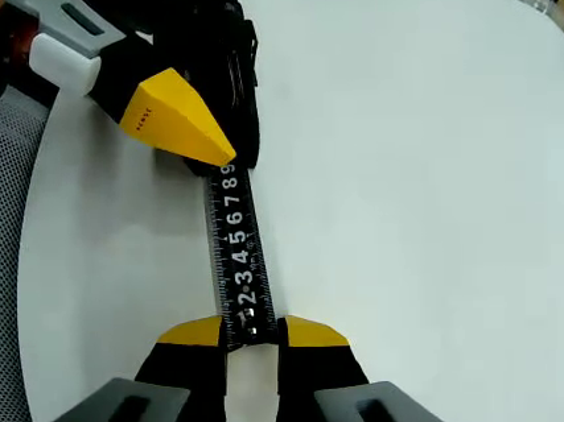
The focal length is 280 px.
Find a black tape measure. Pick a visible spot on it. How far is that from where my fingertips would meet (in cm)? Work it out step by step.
Where the fingertips would meet: pixel (262, 305), depth ≈ 12.5 cm
Black tape measure: pixel (248, 318), depth ≈ 10.4 cm
Ahead = object depth - fingertip depth = 10.4 - 12.5 = -2.1 cm
Right of the fingertips ≈ -0.6 cm
Down from the fingertips ≈ -0.4 cm
Distance = √(ahead² + right² + down²) = √((-2.1)² + (-0.6)² + (-0.4)²) = 2.2 cm
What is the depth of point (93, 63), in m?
0.088
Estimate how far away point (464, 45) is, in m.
0.219
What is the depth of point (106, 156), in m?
0.180
